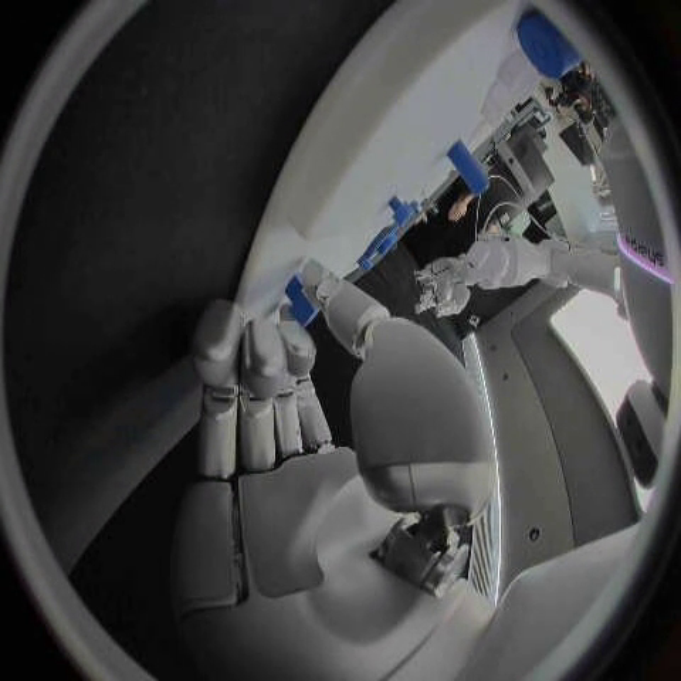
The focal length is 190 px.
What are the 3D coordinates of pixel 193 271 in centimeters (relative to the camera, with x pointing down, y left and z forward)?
(-1.9, 4.9, 5.4)

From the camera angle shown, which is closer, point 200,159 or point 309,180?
point 200,159

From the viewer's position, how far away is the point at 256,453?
0.080 metres

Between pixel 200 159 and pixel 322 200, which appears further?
pixel 322 200

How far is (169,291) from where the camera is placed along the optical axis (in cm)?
4.9

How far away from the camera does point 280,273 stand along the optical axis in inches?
4.11

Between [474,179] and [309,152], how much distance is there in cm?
14.1

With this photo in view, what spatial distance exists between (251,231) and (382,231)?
219 mm

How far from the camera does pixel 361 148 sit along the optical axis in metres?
0.043

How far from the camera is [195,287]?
0.198 feet

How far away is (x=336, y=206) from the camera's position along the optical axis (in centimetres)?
6.1

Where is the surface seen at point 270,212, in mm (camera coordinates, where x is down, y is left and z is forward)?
(-37, 24, 63)

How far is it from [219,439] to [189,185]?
7.7cm

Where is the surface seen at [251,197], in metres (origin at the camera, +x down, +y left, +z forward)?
(-0.037, 0.027, 0.053)

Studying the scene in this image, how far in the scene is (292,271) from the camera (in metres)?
0.117

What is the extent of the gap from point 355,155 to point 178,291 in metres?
0.068

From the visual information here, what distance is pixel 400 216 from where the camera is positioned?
0.351 ft

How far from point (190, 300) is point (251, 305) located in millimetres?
43

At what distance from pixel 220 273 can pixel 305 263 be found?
0.201ft

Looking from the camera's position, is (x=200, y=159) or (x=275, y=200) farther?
(x=275, y=200)

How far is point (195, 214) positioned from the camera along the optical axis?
40 millimetres
